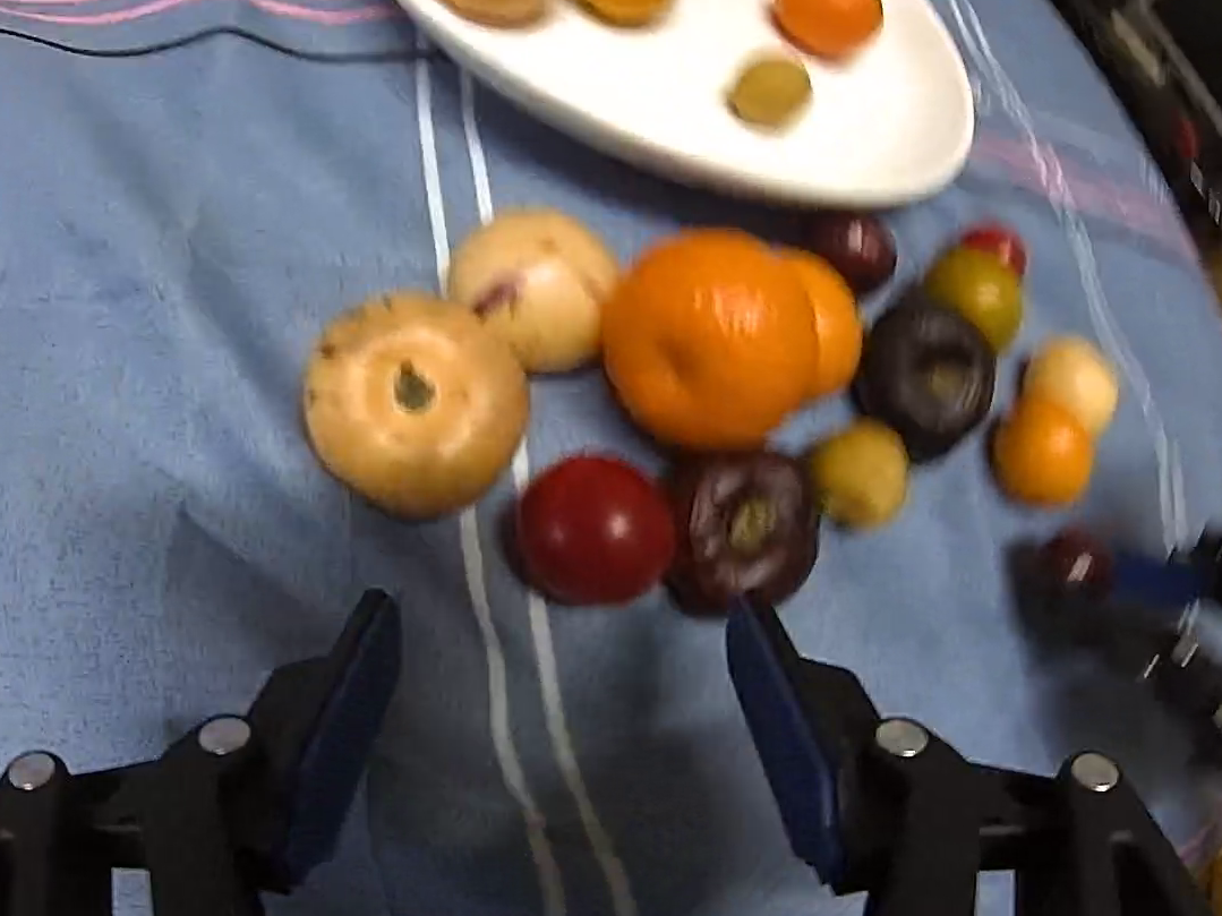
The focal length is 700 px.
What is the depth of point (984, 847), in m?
0.055
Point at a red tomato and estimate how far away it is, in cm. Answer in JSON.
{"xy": [592, 524], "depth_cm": 13.2}
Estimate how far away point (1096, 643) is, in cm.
15.0
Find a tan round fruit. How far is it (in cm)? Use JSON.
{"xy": [409, 396], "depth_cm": 12.9}
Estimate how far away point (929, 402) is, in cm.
17.6
